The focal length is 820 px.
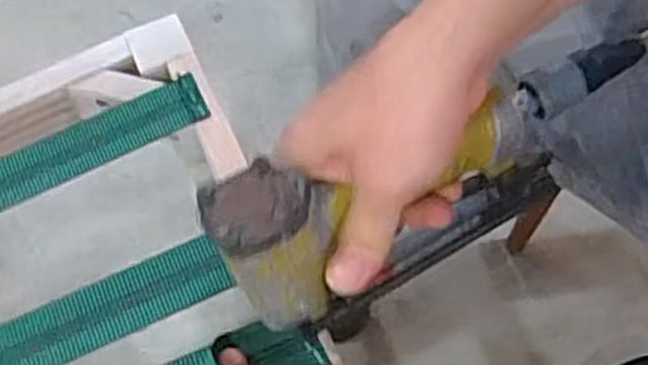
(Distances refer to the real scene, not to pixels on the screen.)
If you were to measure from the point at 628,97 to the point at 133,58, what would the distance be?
374mm

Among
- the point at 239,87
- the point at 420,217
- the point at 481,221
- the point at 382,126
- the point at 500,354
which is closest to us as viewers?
the point at 382,126

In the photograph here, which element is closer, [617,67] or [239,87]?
[617,67]

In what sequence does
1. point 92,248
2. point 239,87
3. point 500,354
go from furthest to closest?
1. point 239,87
2. point 92,248
3. point 500,354

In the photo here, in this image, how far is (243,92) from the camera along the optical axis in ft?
3.83

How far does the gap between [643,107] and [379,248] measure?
19.1 centimetres

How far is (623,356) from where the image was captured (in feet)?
3.01

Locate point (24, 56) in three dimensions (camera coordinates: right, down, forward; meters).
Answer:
(-0.458, -0.194, 1.257)

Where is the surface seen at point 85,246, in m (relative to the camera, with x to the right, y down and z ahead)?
(-0.307, 0.083, 1.061)

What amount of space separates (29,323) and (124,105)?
177mm

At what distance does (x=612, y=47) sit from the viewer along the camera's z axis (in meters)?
0.44

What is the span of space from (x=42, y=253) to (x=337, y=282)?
29.34 inches

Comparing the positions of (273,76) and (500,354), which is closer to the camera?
(500,354)

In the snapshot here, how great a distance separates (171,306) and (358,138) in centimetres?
21.2

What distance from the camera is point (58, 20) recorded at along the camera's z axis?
127.5 centimetres

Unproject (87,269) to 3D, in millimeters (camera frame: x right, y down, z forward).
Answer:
(-305, 112, 1065)

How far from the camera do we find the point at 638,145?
47.6cm

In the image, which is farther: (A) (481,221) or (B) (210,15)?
(B) (210,15)

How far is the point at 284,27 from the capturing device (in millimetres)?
1212

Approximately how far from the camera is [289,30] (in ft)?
3.97

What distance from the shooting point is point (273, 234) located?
375 millimetres

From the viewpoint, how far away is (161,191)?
1070 mm

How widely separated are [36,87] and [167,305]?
0.22 metres
